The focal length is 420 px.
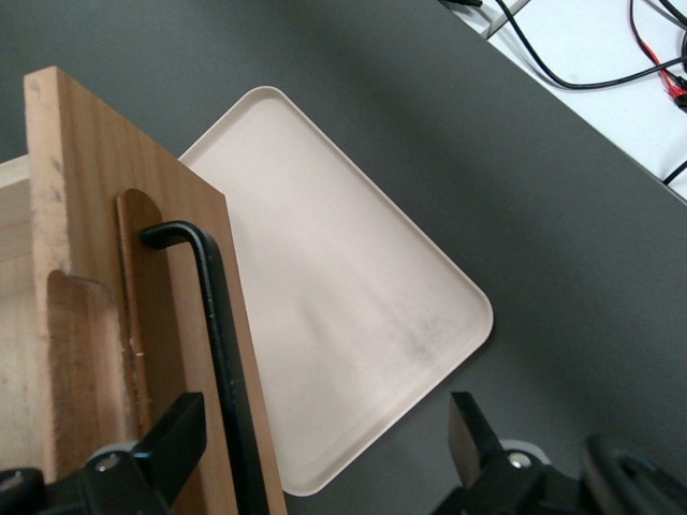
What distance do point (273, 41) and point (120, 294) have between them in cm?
44.0

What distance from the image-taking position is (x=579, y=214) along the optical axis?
1.277 feet

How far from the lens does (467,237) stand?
1.340ft

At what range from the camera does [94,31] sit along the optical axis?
0.57 meters

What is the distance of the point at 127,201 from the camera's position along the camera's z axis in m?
0.18

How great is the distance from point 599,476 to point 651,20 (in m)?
0.50

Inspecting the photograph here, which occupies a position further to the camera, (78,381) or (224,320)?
(224,320)

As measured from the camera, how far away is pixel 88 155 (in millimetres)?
164

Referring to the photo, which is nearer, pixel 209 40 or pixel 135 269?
pixel 135 269

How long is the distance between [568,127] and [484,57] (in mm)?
116

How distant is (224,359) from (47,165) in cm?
9.8

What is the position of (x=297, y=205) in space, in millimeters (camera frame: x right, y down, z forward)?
(-56, -58, 456)

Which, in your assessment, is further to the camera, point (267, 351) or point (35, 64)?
point (35, 64)

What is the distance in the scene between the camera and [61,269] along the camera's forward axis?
0.463ft

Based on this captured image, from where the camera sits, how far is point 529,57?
1.428ft

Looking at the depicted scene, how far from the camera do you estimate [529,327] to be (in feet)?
1.25

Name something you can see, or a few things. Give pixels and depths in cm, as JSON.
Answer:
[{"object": "thin black handle", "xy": [220, 334], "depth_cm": 16.6}]

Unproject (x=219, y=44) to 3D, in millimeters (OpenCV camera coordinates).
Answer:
(-162, -269, 517)
